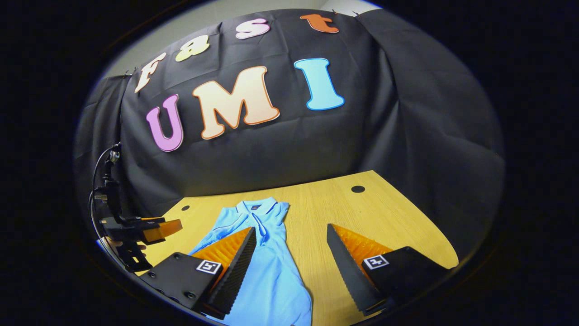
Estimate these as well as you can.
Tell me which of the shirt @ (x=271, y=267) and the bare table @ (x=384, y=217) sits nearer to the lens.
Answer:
The shirt.
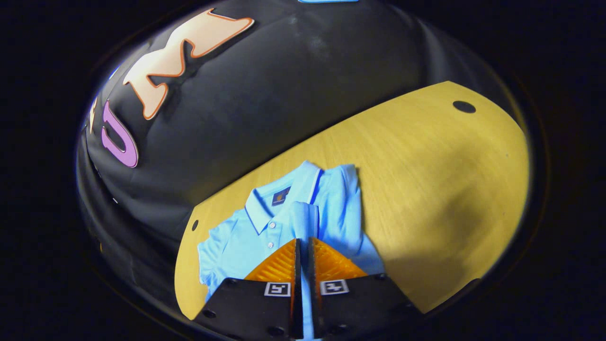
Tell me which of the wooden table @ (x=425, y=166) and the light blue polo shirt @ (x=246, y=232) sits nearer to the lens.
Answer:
The wooden table.
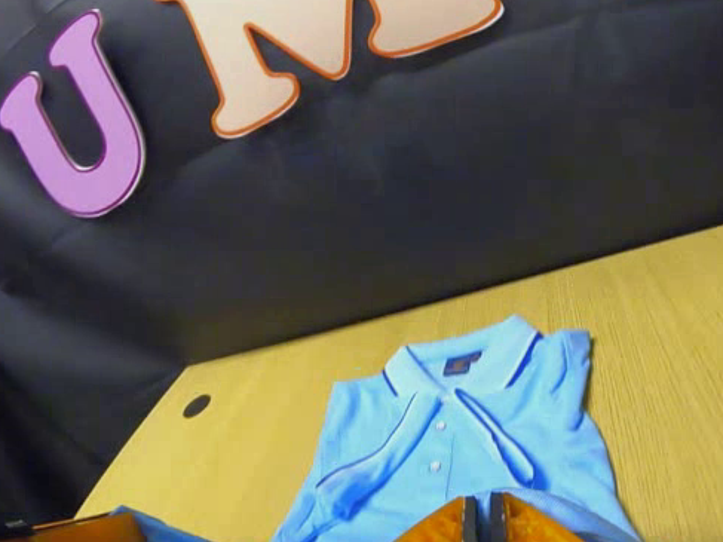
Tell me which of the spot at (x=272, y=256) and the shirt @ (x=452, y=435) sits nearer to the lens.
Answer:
The shirt @ (x=452, y=435).
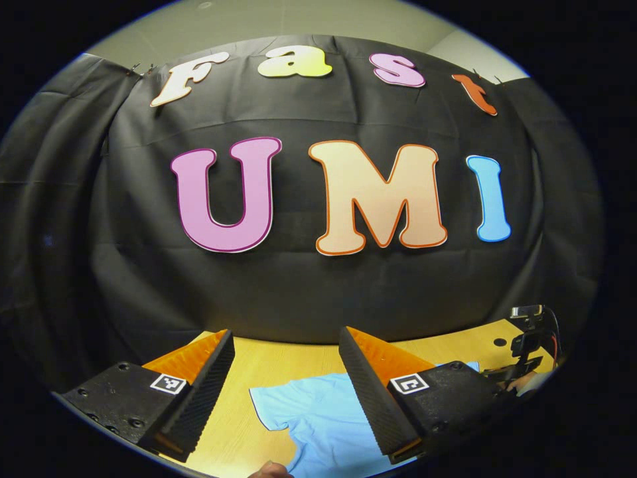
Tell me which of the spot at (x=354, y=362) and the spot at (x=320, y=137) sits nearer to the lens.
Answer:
The spot at (x=354, y=362).
